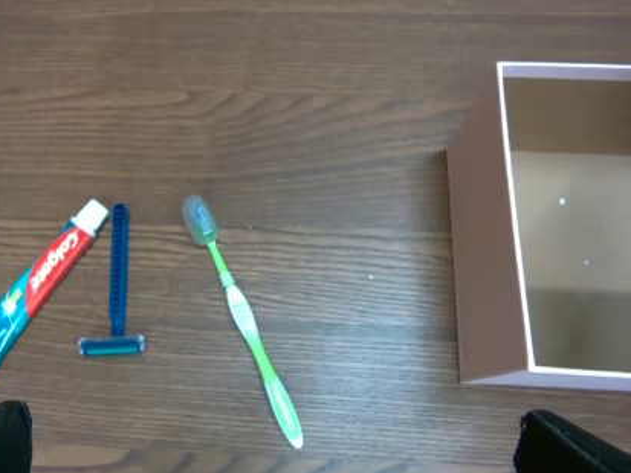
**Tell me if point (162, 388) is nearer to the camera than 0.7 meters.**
Yep.

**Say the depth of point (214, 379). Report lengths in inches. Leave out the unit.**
13.2

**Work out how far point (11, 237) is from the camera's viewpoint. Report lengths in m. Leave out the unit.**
0.364

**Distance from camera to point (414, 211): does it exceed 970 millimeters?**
Nope.

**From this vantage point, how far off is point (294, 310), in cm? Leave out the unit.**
35.6

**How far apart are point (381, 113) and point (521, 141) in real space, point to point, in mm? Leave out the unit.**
111

